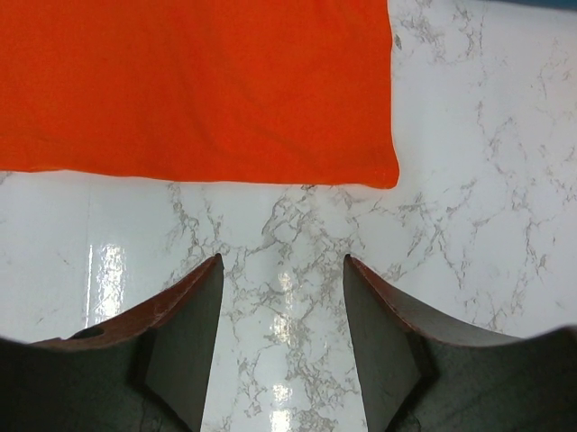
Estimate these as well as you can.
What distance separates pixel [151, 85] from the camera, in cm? 26.1 cm
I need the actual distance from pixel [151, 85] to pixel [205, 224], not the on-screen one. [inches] 4.4 in
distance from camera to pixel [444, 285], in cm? 28.6 cm
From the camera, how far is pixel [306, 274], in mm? 270 mm
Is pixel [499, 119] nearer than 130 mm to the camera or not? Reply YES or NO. NO
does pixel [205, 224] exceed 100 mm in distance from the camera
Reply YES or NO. YES
